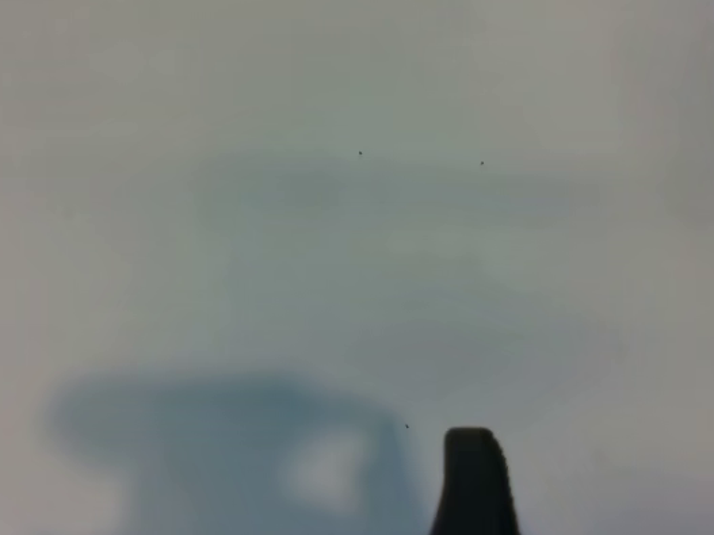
Prompt: Tell me which of the spot at pixel [671, 106] and the spot at pixel [636, 432] sits nearer to the lens. Format: JSON
Response: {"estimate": "spot at pixel [636, 432]"}

Prompt: What is the true 3D distance from the spot at pixel [271, 270] to the spot at pixel [636, 432]? Report lengths in millimetres. Format: JSON
Response: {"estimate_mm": 144}

Prompt: The spot at pixel [95, 64] is how far from the camera? Report lengths in millimetres. Format: JSON
Response: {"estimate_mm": 322}

Prompt: In terms of distance from the camera, by what margin does the spot at pixel [258, 49] exceed the spot at pixel [271, 270]? Report lengths in millimetres. Format: JSON
Response: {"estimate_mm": 50}

Prompt: Give the depth of the spot at pixel [579, 249] relative to the camera. Report lengths in millimetres. Format: JSON
Response: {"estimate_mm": 277}

Prompt: Could you estimate how far the spot at pixel [623, 323] is from the camera? Report lengths in millimetres. Format: JSON
Response: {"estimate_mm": 263}

